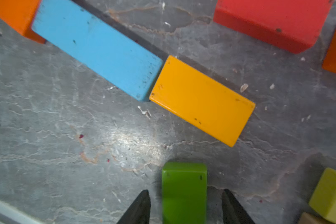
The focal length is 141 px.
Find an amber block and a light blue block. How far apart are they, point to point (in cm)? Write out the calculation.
Amber block: at (201, 100), depth ≈ 8.7 cm
Light blue block: at (98, 46), depth ≈ 9.0 cm
Gap across the image ≈ 7.3 cm
Depth gap = 9.0 - 8.7 = 0.3 cm
Distance = sqrt(gap across the image^2 + depth gap^2) = sqrt(7.3^2 + 0.3^2) = 7.3 cm
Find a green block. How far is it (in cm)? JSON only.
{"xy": [184, 208], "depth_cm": 9.2}
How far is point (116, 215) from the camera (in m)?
0.11
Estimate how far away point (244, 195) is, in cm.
10.5
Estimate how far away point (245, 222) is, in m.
0.07
